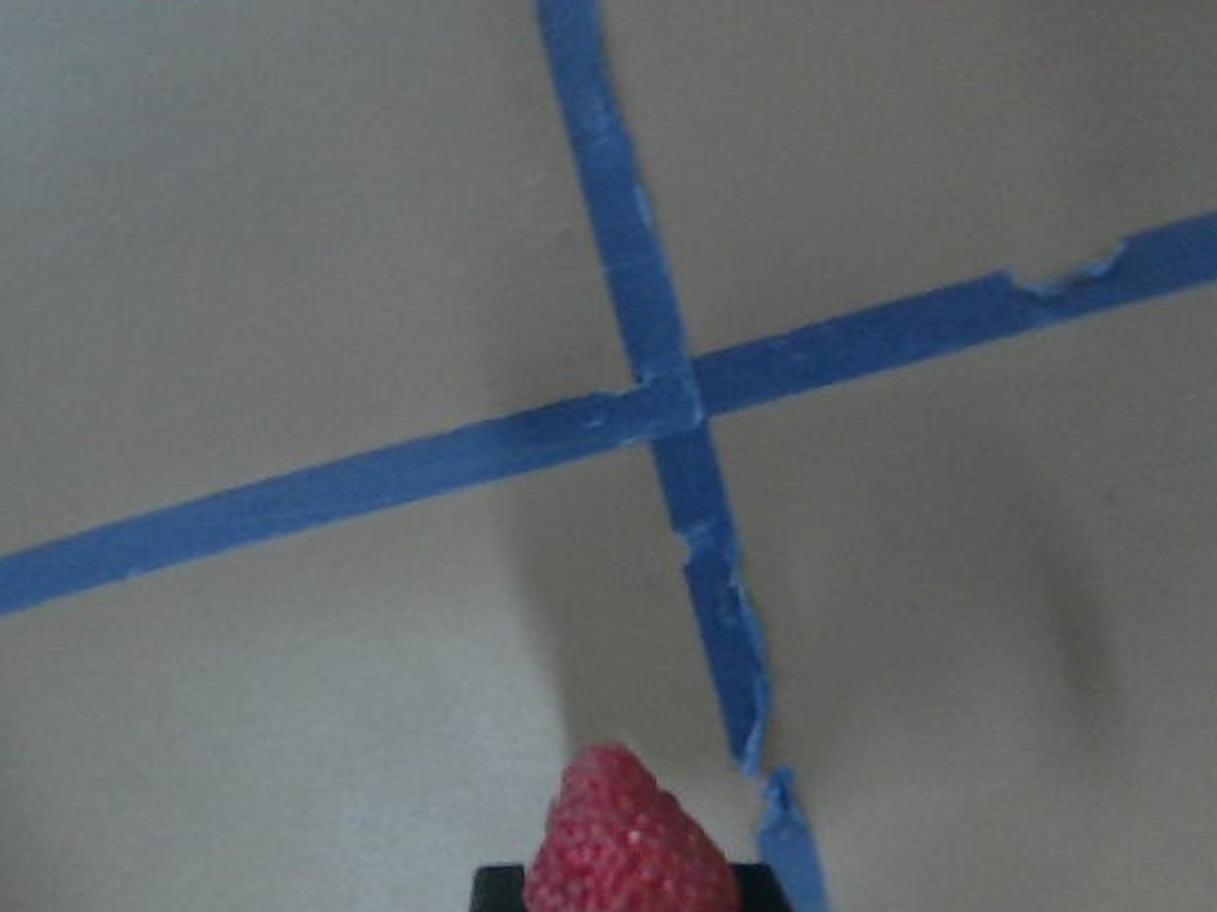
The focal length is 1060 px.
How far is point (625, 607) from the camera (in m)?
0.175
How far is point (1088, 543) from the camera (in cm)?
16.4
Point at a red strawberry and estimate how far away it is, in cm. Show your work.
Pixel: (632, 904)
Edge pixels: (526, 873), (740, 888)
Apparent span = √((740 - 526)² + (888 - 873)²) = 215 px
Real span ≈ 2.9 cm
Distance = focal length · real span / apparent span = 1060 · 2.9 / 215 = 14.3 cm
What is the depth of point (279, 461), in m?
0.178
